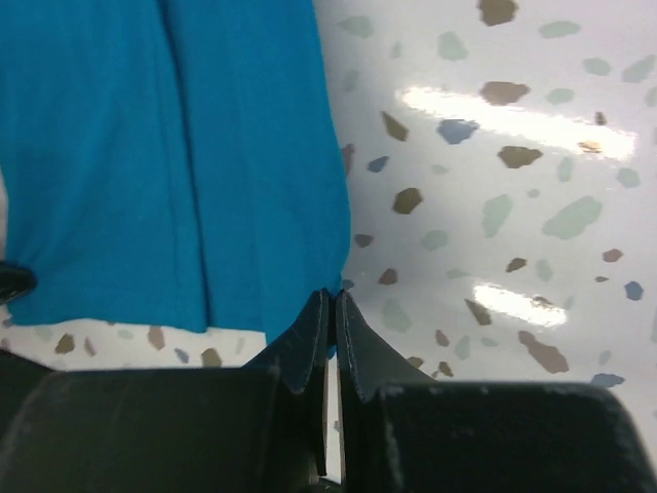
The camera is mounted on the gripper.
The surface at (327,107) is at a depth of 19.7 centimeters.
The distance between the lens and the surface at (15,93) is 24.0 centimeters.
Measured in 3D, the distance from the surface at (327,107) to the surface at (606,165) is 13.4 centimeters.
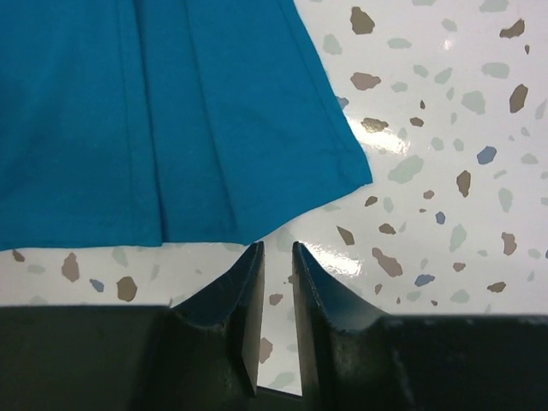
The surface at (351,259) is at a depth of 25.1 centimeters.
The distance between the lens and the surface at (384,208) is 24.7 centimeters.
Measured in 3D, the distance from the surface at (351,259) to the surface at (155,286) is 14.5 centimeters.
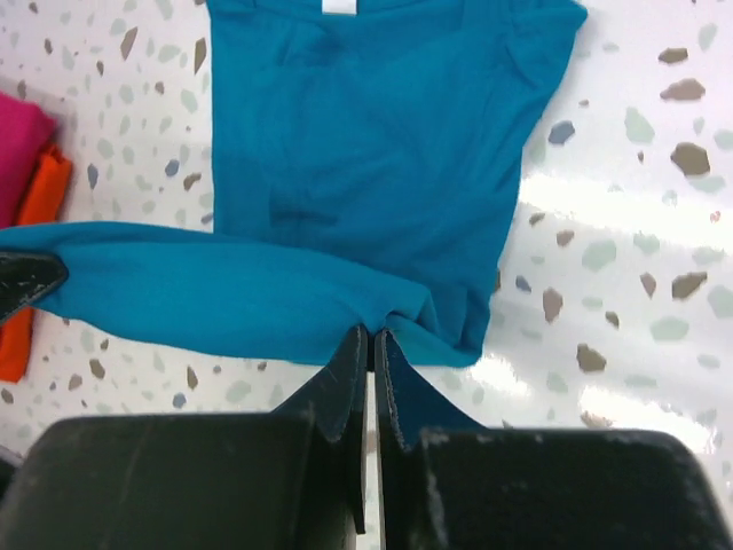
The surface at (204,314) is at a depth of 18.0 centimeters.
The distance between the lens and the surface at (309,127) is 31.7 centimeters.
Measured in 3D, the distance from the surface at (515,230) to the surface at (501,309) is 5.1 centimeters.
